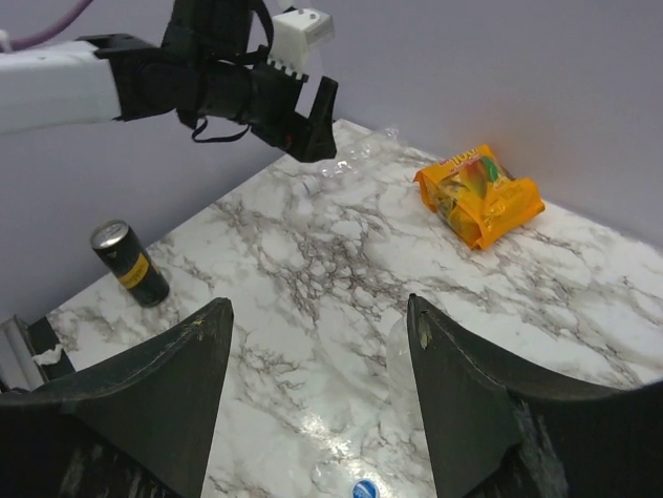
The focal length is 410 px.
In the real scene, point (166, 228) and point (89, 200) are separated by 15.3 cm, point to point.
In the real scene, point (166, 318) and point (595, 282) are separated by 63.0 cm, point to point.
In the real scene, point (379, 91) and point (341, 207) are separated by 26.1 cm, point to point.
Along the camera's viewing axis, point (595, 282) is 56.4 cm out.
